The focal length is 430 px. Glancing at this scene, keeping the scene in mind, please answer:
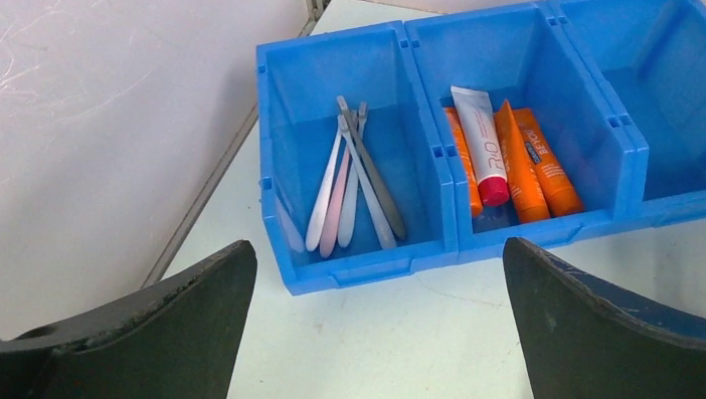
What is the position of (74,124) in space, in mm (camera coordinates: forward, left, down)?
(372, 230, -63)

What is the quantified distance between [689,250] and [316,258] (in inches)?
14.50

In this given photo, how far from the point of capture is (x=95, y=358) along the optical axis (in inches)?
2.79

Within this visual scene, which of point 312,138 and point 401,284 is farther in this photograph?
point 312,138

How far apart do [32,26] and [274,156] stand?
192mm

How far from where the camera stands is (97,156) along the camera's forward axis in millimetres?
398

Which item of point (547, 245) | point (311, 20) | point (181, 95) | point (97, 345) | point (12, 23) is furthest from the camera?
point (311, 20)

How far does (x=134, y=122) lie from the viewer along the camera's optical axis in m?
0.43

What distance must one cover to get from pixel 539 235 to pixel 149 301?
348mm

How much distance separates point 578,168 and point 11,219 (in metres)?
0.48

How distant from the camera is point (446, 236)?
0.36 metres

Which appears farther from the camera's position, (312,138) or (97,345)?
(312,138)

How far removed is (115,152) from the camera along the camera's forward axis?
1.364ft

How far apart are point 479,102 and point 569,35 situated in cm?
12.0

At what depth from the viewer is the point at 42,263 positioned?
376mm

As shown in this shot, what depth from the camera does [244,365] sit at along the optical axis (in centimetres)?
39.8

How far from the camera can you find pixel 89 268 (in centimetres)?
42.1

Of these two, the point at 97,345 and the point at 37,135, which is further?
the point at 37,135

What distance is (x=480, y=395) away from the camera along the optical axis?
0.36 meters

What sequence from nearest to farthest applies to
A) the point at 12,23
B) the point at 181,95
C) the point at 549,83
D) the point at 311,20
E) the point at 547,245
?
the point at 12,23
the point at 547,245
the point at 549,83
the point at 181,95
the point at 311,20

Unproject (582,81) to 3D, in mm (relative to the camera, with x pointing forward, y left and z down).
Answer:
(378, -209, -107)

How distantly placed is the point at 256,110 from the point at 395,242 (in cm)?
30.1

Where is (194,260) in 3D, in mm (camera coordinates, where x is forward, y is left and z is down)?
(456, 162, 63)
